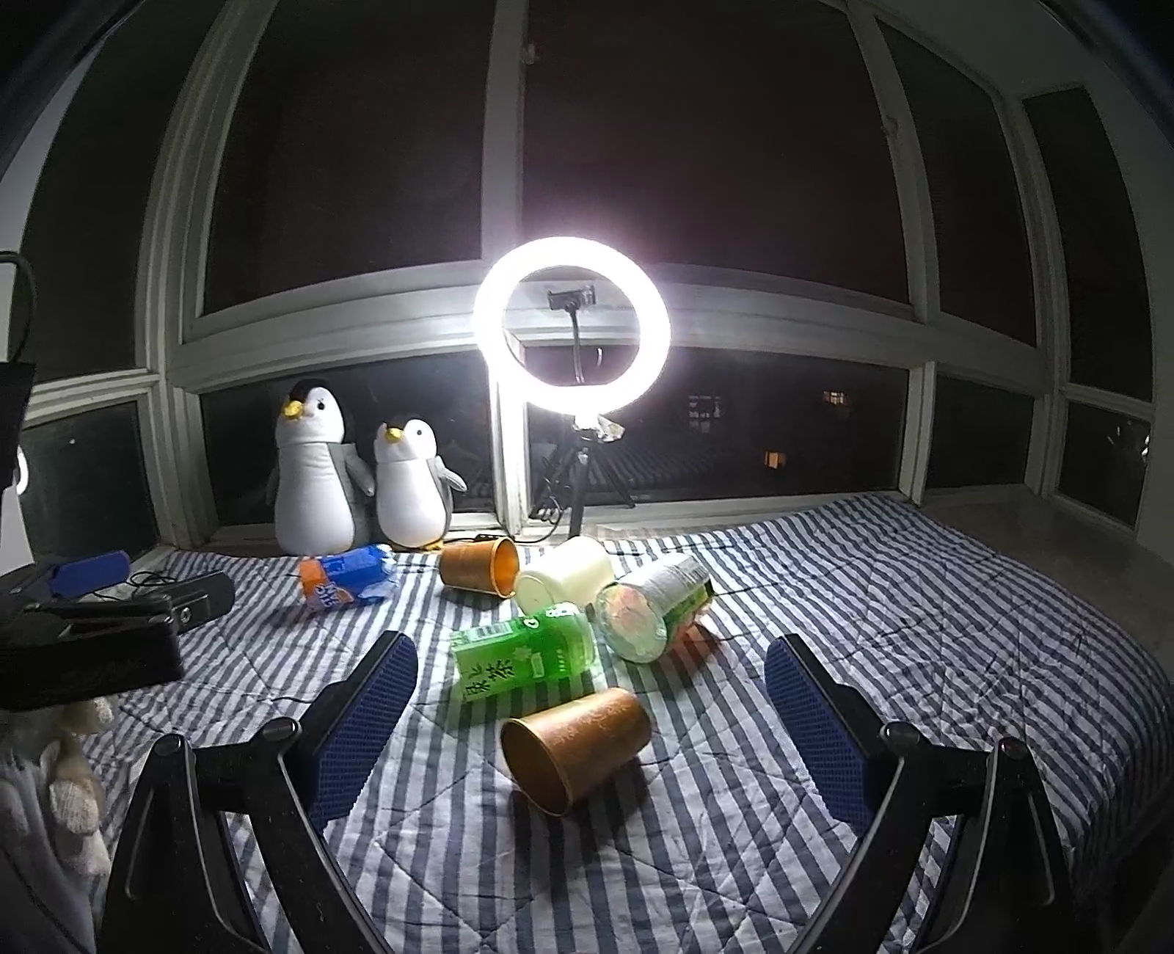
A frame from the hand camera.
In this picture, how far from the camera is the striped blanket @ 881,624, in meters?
0.434
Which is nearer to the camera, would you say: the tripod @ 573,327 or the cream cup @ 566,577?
cream cup
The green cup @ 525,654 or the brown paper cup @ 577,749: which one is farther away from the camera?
green cup
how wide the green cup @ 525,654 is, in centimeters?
6.2
